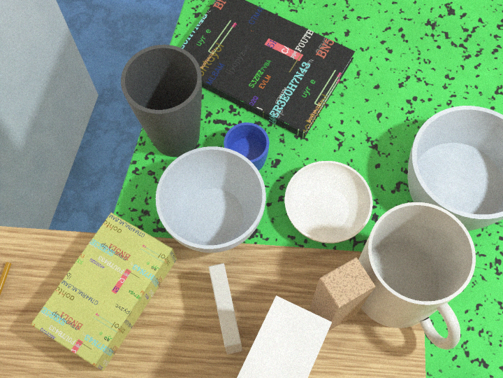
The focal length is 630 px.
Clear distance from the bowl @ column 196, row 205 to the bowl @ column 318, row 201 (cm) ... 2.4 centimeters
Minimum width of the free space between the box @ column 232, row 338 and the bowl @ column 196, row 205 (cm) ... 1.2 centimeters
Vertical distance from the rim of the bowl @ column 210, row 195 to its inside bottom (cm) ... 5.3 centimeters
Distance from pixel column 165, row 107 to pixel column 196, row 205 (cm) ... 11.4 centimeters
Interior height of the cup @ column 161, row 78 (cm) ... 11.2 centimeters
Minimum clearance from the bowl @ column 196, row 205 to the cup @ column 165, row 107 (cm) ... 1.9 centimeters
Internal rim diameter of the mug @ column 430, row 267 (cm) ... 8.4 centimeters
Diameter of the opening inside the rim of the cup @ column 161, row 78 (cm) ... 6.8 centimeters
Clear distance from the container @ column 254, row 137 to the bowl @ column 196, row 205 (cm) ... 0.3 centimeters
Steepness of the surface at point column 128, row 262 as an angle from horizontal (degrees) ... 0 deg
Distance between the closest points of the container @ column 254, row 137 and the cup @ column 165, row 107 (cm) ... 2.9 centimeters
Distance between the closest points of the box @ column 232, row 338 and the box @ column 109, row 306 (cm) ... 4.1 centimeters
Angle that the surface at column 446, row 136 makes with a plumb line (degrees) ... 12 deg
